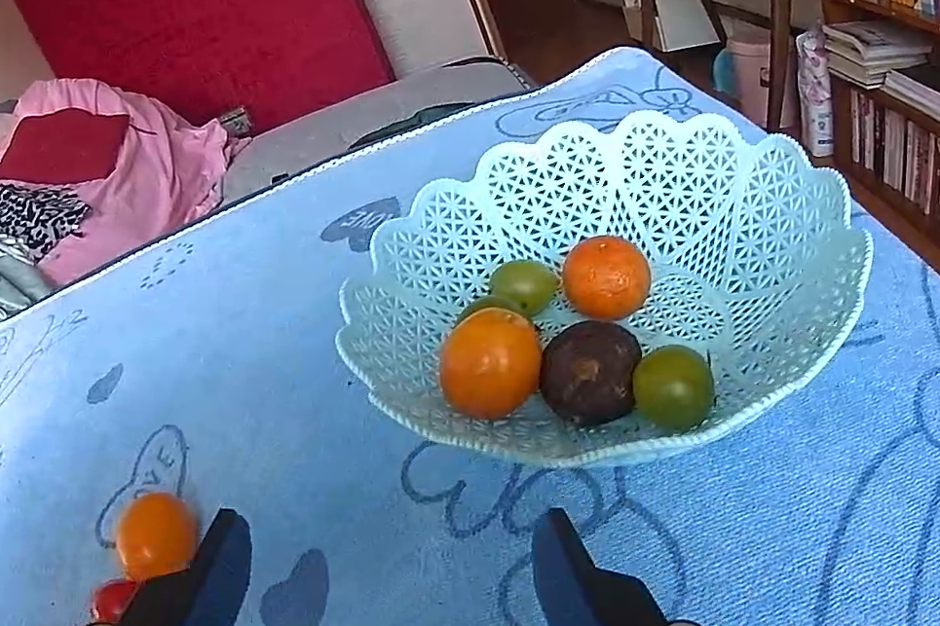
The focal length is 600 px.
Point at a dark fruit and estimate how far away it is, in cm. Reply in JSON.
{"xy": [589, 364], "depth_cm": 20.8}
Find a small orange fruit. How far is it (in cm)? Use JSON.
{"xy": [606, 276], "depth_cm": 23.6}
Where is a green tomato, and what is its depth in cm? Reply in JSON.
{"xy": [676, 390], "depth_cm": 18.4}
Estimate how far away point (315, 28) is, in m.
2.663
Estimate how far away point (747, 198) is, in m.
0.233
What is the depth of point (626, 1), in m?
2.426
